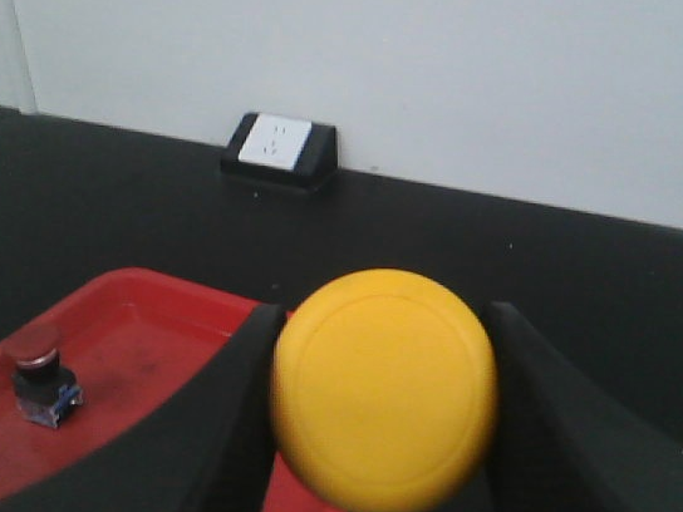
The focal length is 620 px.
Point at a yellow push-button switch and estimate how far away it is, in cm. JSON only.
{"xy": [384, 385], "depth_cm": 10.2}
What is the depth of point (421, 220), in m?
0.800
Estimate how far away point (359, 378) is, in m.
0.102
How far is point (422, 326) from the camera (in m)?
0.108
